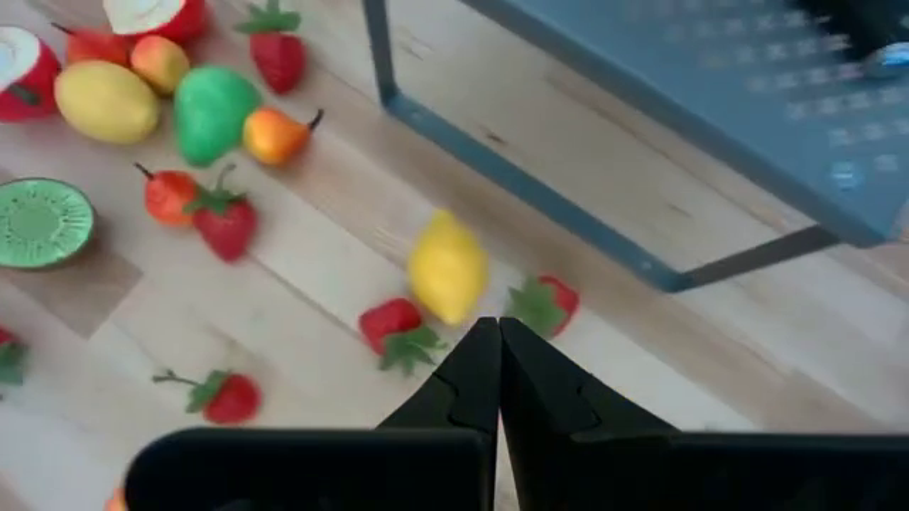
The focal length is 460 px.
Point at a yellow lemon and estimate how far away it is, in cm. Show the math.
Location: (449, 260)
Endpoints: (423, 303), (473, 234)
Size in pixels = sqrt((473 - 423)^2 + (303 - 234)^2) = 85 px
True size: about 4.5 cm
Depth = focal length * true size / size in pixels = 460 * 4.5 / 85 = 24.4 cm
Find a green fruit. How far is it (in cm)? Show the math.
Location: (216, 100)
Endpoints: (185, 158), (232, 71)
Size in pixels = sqrt((232 - 185)^2 + (158 - 71)^2) = 99 px
True size: about 5.8 cm
Depth = focal length * true size / size in pixels = 460 * 5.8 / 99 = 26.9 cm
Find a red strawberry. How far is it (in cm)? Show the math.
Location: (225, 219)
Endpoints: (211, 190), (243, 254)
Size in pixels = sqrt((243 - 211)^2 + (254 - 190)^2) = 72 px
True size: about 3.9 cm
Depth = focal length * true size / size in pixels = 460 * 3.9 / 72 = 24.9 cm
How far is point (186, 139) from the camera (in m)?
0.269
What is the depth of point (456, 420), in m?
0.060
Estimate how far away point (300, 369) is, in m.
0.257
